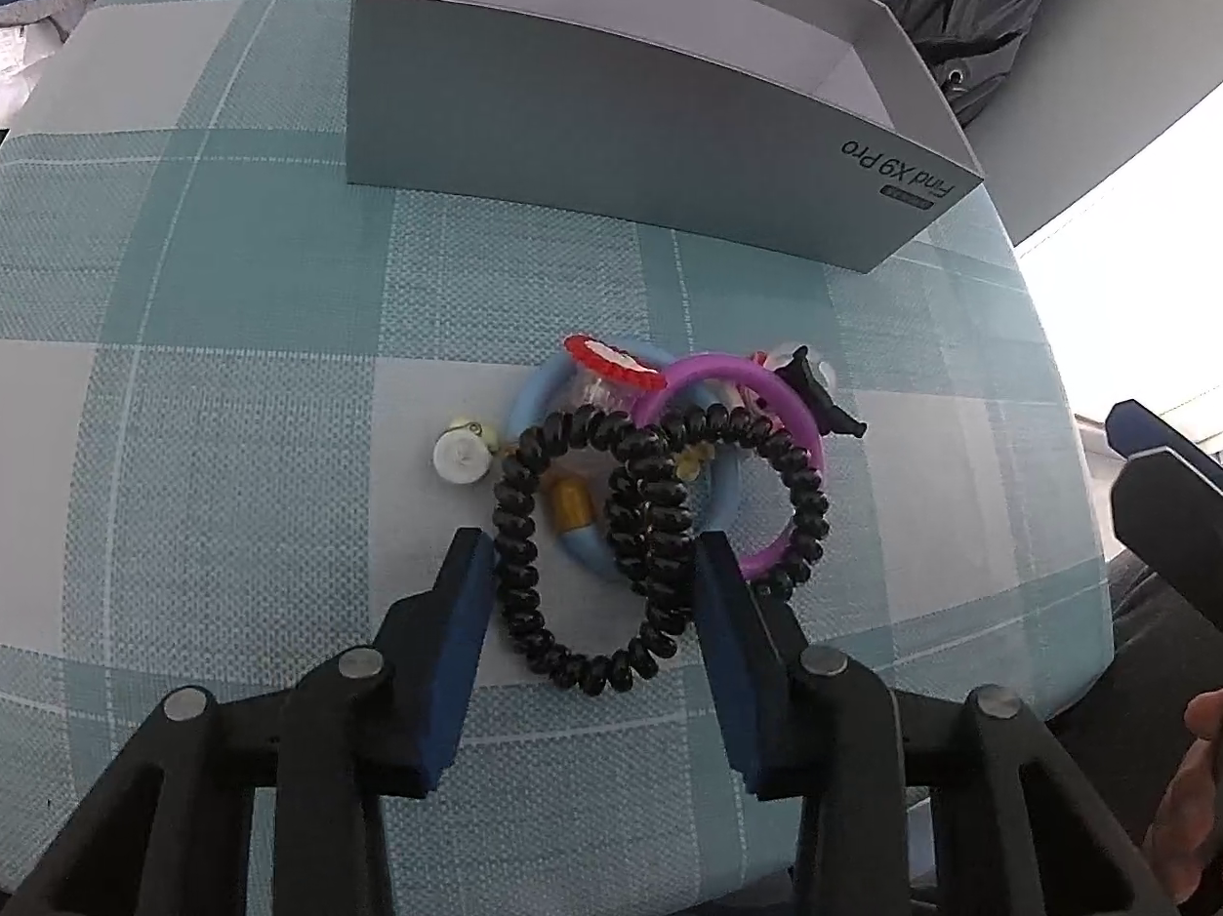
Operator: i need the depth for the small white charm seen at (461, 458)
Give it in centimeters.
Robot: The camera is 12.5 centimeters from the small white charm seen at (461, 458).
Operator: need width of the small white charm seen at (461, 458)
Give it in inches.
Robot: About 0.5 inches, judging by the image.
